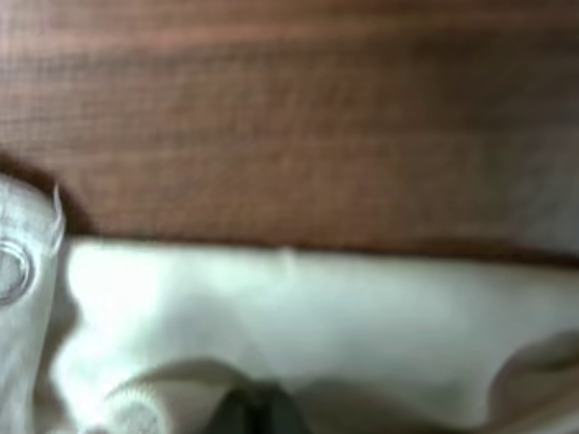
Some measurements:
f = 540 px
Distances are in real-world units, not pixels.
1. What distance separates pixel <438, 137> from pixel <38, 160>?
6.0 cm
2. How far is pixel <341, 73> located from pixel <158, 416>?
6.1 cm
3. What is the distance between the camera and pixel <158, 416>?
8.5 cm
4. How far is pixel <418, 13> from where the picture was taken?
7.5 cm
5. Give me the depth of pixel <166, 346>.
8.6 cm
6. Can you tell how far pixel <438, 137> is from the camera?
8.3 cm
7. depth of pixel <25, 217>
7.7 cm
